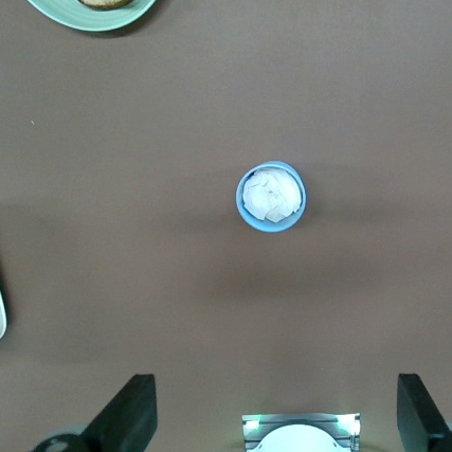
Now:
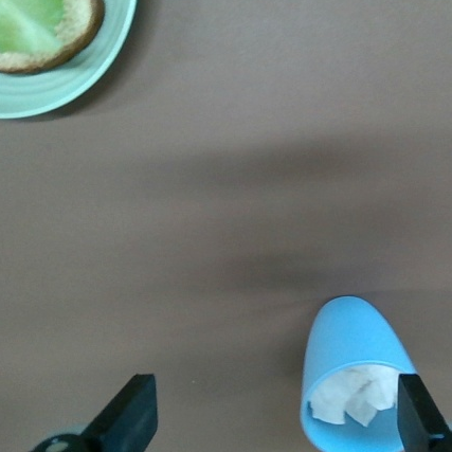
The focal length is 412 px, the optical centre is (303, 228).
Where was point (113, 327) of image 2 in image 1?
[132, 174]
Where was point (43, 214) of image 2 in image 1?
[100, 95]
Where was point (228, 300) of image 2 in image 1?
[204, 161]
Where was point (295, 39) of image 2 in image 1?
[253, 3]
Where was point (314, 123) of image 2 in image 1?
[262, 52]
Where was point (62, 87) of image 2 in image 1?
[122, 17]
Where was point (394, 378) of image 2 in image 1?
[293, 195]
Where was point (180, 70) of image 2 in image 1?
[188, 15]
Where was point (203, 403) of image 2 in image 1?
[183, 234]
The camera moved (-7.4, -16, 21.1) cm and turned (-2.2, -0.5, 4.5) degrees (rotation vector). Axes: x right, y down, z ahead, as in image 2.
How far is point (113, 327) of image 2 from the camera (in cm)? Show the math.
In image 1: (132, 174)
Lens distortion: small
Without the rotation = (132, 174) rotated by (2.2, 0.5, -4.5) degrees = (131, 172)
Disparity in y = 172 - 327 = -155 px
Pixels from centre = 172 - 228 = -56 px
Depth = (focal length × move down - pixels from centre × move ahead) / disparity = (412 × (-16) - (-56) × 21.1) / (-155) = (-6592 - (-1181.6)) / (-155) = -5410.4 / (-155) = 34.9 cm
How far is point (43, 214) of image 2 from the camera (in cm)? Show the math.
In image 1: (100, 95)
Lens distortion: small
Without the rotation = (100, 95) rotated by (2.2, 0.5, -4.5) degrees = (91, 94)
Disparity in y = 94 - 214 = -120 px
Pixels from centre = 94 - 228 = -134 px
Depth = (focal length × move down - pixels from centre × move ahead) / disparity = (412 × (-16) - (-134) × 21.1) / (-120) = (-6592 - (-2827.4)) / (-120) = -3764.6 / (-120) = 31.4 cm
